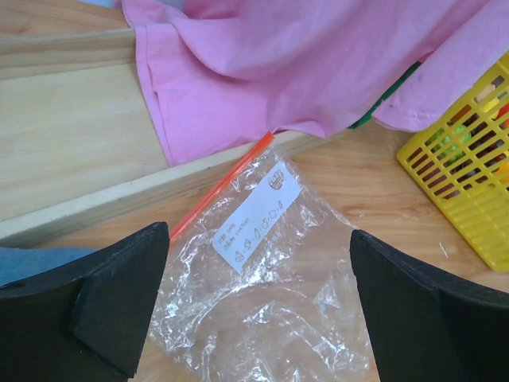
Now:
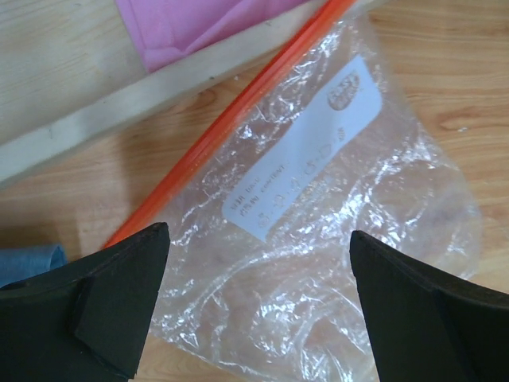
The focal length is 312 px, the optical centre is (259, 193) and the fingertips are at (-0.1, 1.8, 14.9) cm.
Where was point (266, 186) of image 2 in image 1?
[239, 231]
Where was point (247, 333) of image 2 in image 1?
[231, 355]
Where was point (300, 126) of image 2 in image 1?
[255, 195]
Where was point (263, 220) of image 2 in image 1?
[239, 257]
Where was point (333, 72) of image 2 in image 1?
[269, 169]
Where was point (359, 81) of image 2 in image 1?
[283, 175]
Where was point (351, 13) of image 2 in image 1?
[274, 145]
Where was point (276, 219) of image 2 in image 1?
[247, 257]
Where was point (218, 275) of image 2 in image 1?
[208, 300]
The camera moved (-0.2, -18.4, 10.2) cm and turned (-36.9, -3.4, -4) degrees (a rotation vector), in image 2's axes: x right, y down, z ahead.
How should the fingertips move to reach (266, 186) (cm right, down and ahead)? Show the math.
Match in image 1: (239, 231)
Lens distortion: small
With the camera's turn undone = (239, 231) rotated by (36.9, 3.4, 4) degrees = (262, 12)
Disparity in y = 12 − 186 = -174 px
Pixels from centre = 12 − 193 = -181 px
Depth = (focal length × move down − pixels from centre × move ahead) ÷ disparity = (312 × (-18.4) − (-181) × 10.2) ÷ (-174) = (-5740.8 − (-1846.2)) ÷ (-174) = -3894.6 ÷ (-174) = 22.4 cm
Right of the camera = (x − centre x) × depth ÷ focal length = (266 − 259) × 22.4 ÷ 312 = 0.5 cm
Down from the camera = (y − centre y) × depth ÷ focal length = (186 − 193) × 22.4 ÷ 312 = -0.5 cm
From the fingertips = (right, down, depth) − fingertips = (0.5, -0.5, 22.4) − (-0.1, 1.8, 14.9) = (0.6, -2.3, 7.5) cm
Between the fingers? no
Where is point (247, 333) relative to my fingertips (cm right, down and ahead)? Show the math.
Match in image 1: (231, 355)
Lens distortion: small
With the camera's turn undone = (231, 355) rotated by (36.9, 3.4, 4) degrees = (249, 139)
Disparity in y = 139 − 333 = -194 px
Pixels from centre = 139 − 193 = -54 px
Depth = (focal length × move down − pixels from centre × move ahead) ÷ disparity = (312 × (-18.4) − (-54) × 10.2) ÷ (-194) = (-5740.8 − (-550.8)) ÷ (-194) = -5190 ÷ (-194) = 26.8 cm
Right of the camera = (x − centre x) × depth ÷ focal length = (247 − 259) × 26.8 ÷ 312 = -1.0 cm
Down from the camera = (y − centre y) × depth ÷ focal length = (333 − 193) × 26.8 ÷ 312 = 12.0 cm
From the fingertips = (right, down, depth) − fingertips = (-1.0, 12.0, 26.8) − (-0.1, 1.8, 14.9) = (-0.9, 10.2, 11.9) cm
Between the fingers? no
